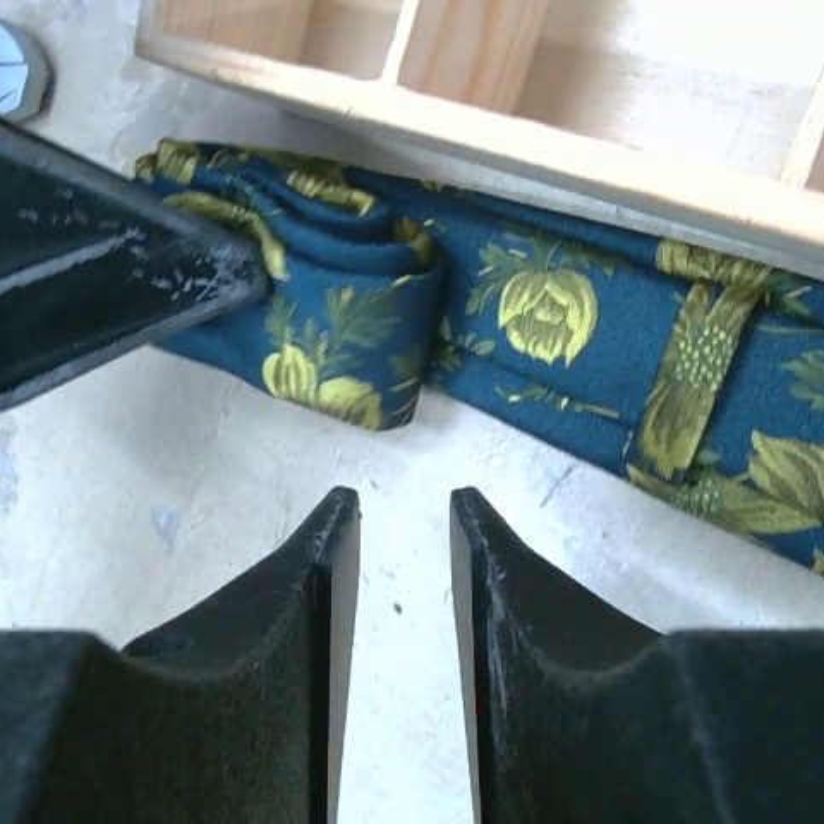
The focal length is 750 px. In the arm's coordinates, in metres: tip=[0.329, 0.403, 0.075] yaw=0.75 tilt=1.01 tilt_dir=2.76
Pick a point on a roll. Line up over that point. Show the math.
Roll: at (339, 328)
Spot straight below the gripper: (521, 479)
Gap right in the picture ≈ -0.025 m
Gap up in the picture ≈ 0.037 m
Picture right, in the arm's axes = (cos(yaw), sin(yaw)) = (cos(0.75), sin(0.75)) = (0.732, 0.682)
Picture up, in the arm's axes = (-sin(yaw), cos(yaw)) = (-0.682, 0.732)
Move = gap right × picture right + gap up × picture up = -0.025 × (0.732, 0.682) + 0.037 × (-0.682, 0.732) = (-0.044, 0.010) m
Goal = tip + move = (0.329, 0.403) + (-0.044, 0.010) = (0.285, 0.413) m
Distance to move = √((-0.044)² + 0.010²) = 0.045 m
Lined up already (within 0.02 m)? 0.045 ≥ 0.02, so no
